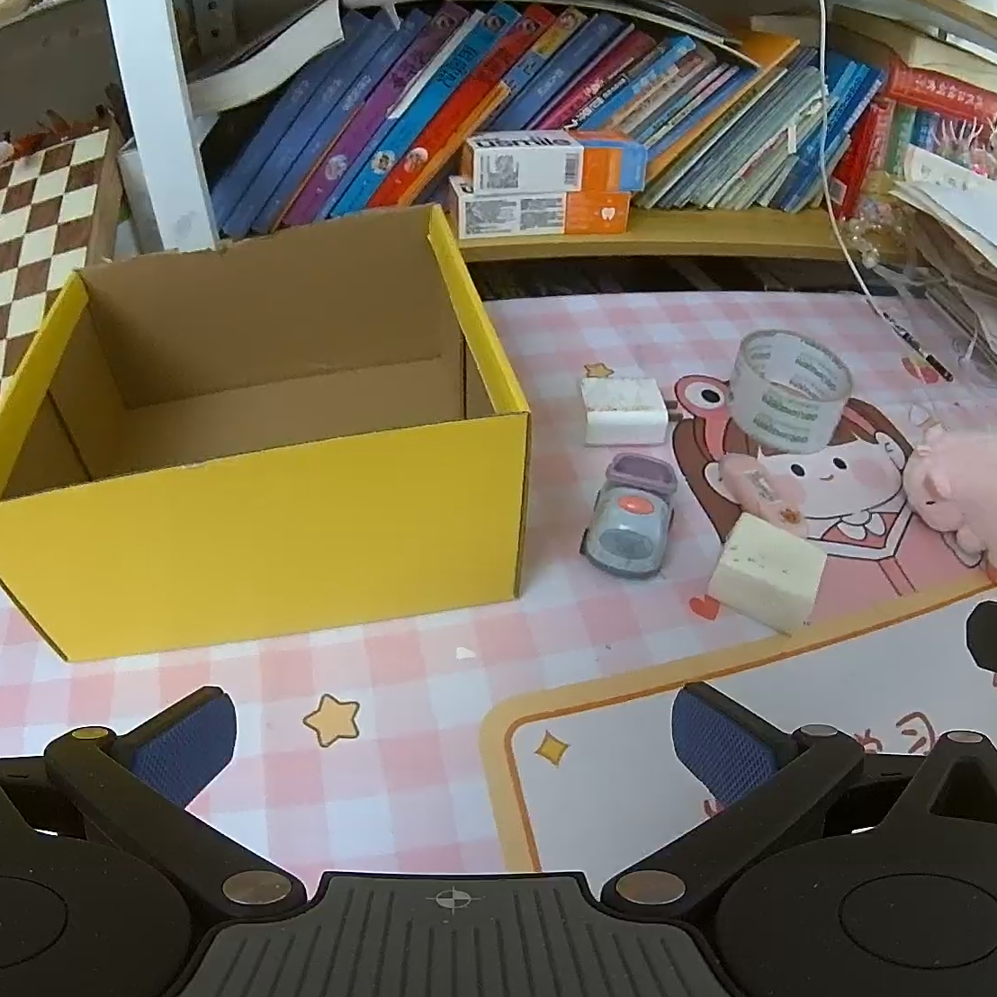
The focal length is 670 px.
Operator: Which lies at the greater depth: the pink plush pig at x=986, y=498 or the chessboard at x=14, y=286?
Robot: chessboard
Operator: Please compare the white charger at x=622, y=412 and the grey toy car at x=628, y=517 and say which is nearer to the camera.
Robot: grey toy car
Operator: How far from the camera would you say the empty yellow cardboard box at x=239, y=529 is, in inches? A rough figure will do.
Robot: 10
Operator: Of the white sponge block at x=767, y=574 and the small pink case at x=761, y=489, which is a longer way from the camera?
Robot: small pink case
